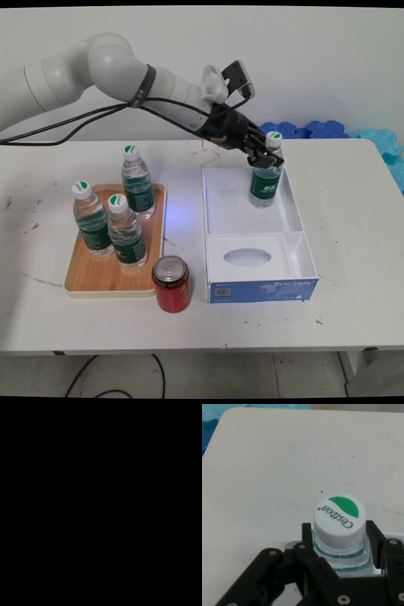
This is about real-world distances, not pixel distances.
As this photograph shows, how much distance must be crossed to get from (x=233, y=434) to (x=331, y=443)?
0.597 feet

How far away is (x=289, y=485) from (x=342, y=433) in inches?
5.81

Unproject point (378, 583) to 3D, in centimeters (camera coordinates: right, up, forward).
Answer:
(3.3, -3.5, 11.5)

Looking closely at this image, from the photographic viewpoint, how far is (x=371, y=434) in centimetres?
46.2

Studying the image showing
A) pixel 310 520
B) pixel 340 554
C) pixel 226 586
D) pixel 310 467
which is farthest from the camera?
pixel 310 467

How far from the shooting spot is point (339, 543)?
0.530 ft

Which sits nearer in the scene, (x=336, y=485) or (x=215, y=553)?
(x=215, y=553)

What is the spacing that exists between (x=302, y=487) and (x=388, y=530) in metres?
0.143

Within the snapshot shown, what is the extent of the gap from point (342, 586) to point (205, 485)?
36.3cm

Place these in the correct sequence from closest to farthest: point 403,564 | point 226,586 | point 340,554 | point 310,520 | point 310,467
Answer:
point 403,564, point 340,554, point 226,586, point 310,520, point 310,467

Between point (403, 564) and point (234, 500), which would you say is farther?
point (234, 500)

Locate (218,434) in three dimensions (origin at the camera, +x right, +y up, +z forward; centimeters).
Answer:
(-15.9, 13.3, 47.8)

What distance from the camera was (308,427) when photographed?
18.82 inches

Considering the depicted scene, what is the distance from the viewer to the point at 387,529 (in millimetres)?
359

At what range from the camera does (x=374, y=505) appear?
1.250ft

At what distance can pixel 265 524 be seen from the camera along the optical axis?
0.371m

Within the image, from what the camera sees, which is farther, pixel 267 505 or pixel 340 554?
pixel 267 505

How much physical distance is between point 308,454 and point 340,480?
0.079m

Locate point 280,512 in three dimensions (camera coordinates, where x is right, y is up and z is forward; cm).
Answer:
(-3.3, -1.2, 38.0)

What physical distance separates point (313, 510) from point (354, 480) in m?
0.086

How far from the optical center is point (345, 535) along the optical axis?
0.515 ft

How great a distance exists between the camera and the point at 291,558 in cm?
14.7

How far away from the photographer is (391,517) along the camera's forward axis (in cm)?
36.9
